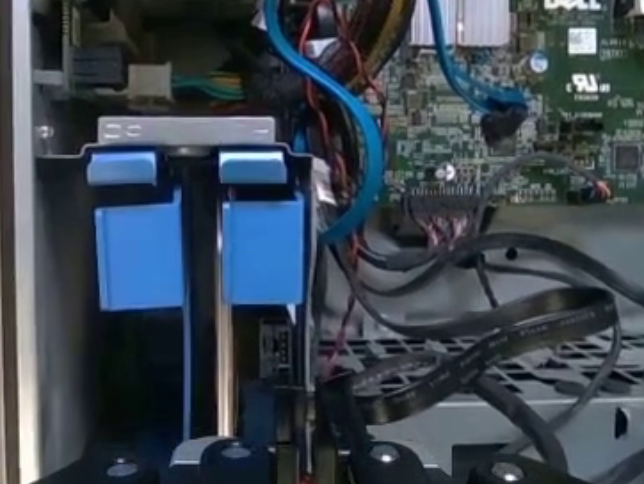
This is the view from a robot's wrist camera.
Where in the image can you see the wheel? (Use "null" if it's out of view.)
null
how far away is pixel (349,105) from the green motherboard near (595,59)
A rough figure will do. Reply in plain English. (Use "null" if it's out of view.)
Estimated: 177 mm.
